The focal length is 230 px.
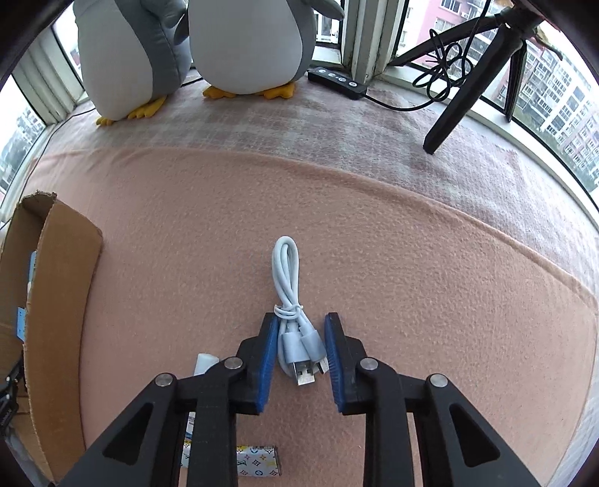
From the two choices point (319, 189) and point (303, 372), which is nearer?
point (303, 372)

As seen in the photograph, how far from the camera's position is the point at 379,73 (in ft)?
0.637

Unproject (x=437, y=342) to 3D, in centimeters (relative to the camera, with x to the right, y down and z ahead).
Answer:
(8.6, 5.2, 12.1)

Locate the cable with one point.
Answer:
(292, 300)

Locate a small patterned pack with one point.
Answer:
(258, 459)

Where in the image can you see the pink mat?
(411,281)

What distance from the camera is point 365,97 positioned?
193 millimetres

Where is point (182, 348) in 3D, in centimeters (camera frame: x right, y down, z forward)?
(-7.3, 5.5, 12.2)

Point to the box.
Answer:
(67, 270)

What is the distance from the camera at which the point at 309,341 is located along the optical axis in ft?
0.367

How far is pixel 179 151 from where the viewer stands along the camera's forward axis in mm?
169

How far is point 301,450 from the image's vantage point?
4.06 inches

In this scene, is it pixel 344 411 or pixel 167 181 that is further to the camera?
pixel 167 181

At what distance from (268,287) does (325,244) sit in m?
0.043

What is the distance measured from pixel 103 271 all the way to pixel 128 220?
0.158ft

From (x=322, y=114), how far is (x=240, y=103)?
8.8cm

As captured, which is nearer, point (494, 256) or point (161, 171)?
point (494, 256)

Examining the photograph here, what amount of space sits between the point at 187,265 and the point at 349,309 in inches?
4.13

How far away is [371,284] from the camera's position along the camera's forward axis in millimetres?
133

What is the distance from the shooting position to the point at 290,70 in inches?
6.46

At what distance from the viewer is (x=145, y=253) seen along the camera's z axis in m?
0.141
